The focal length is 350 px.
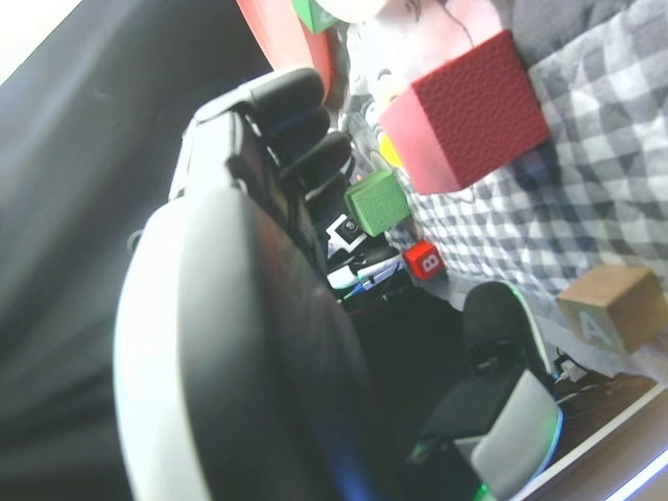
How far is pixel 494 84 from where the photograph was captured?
0.147 meters

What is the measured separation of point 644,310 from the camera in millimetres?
144

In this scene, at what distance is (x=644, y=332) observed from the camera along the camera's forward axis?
0.475 feet

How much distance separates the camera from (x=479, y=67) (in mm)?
144

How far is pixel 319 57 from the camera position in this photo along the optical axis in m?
0.320

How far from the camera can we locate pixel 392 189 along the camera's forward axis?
14.74 inches

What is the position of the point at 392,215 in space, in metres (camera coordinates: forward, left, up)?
(0.382, -0.053, 0.066)

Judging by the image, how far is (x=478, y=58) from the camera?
5.66 inches

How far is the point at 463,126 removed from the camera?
148 millimetres

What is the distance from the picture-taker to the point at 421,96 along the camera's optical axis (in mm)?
143
